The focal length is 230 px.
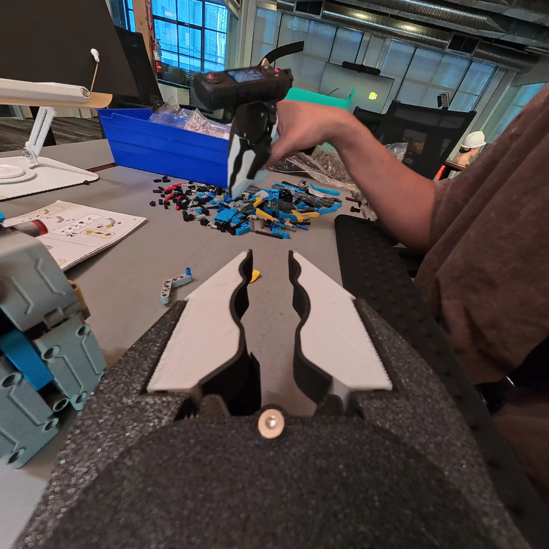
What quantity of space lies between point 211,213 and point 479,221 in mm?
379

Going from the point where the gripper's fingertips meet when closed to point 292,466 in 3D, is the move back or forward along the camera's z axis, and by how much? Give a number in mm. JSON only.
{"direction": "back", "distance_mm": 108}

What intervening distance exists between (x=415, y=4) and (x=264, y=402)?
6.654 metres

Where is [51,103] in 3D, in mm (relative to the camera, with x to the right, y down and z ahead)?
(-316, -243, 326)

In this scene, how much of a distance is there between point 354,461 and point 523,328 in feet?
0.843

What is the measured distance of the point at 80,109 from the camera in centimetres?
350.6

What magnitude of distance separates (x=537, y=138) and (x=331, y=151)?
2.158 feet

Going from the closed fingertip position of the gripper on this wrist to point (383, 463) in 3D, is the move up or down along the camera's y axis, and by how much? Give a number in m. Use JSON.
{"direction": "down", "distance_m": 0.052}

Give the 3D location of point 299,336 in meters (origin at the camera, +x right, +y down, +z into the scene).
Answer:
(0.008, 0.021, 0.078)

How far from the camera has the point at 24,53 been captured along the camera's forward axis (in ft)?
0.969

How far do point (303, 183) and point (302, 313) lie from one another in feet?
1.895

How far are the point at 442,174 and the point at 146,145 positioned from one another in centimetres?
409.0

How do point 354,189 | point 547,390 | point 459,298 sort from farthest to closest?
1. point 354,189
2. point 459,298
3. point 547,390

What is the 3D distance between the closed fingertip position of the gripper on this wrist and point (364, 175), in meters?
0.307

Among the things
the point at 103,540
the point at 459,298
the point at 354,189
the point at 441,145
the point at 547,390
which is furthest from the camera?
the point at 441,145

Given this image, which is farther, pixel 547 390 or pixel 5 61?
pixel 5 61

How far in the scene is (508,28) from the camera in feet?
12.982

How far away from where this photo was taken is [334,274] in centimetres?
33.6

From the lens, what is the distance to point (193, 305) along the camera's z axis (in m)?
0.091

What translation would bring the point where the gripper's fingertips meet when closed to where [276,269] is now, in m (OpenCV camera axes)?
(0.003, 0.007, 0.164)

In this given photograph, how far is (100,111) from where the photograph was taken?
46.2 centimetres

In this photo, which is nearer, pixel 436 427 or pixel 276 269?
pixel 436 427

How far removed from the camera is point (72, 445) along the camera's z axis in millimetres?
52

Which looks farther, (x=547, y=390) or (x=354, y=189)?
(x=354, y=189)

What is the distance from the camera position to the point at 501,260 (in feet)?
0.727

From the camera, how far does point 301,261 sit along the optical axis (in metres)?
0.121

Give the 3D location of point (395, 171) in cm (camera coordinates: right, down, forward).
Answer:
(19.3, -16.5, 36.9)
